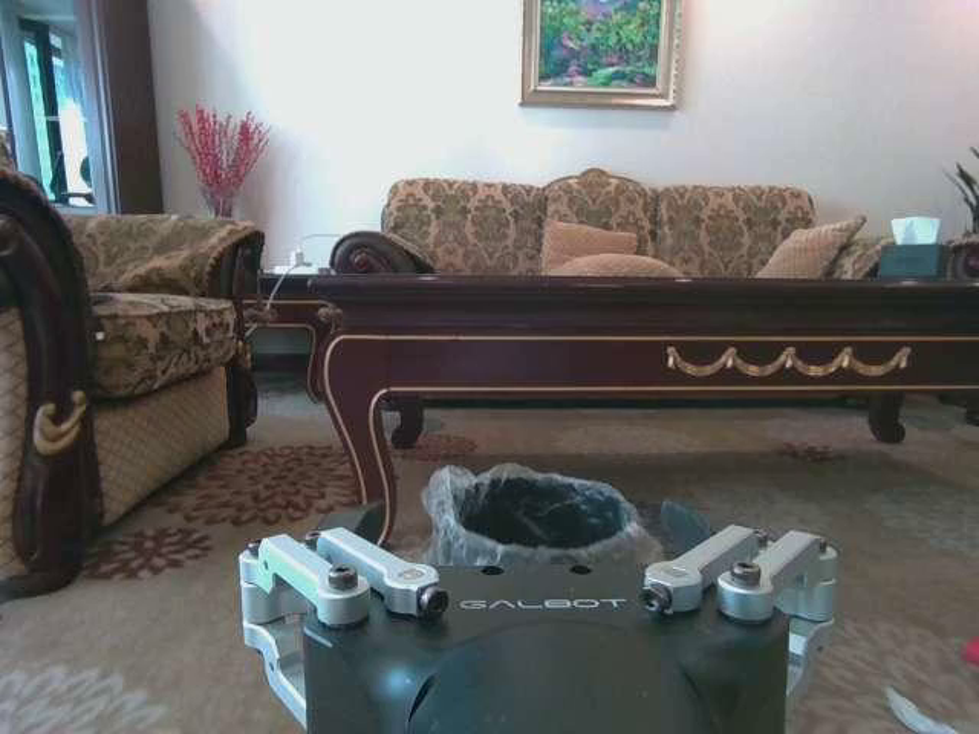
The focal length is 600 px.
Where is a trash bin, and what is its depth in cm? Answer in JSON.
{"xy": [505, 516], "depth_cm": 76.4}
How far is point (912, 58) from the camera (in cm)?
307.6
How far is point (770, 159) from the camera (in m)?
3.12
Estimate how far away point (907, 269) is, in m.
1.45
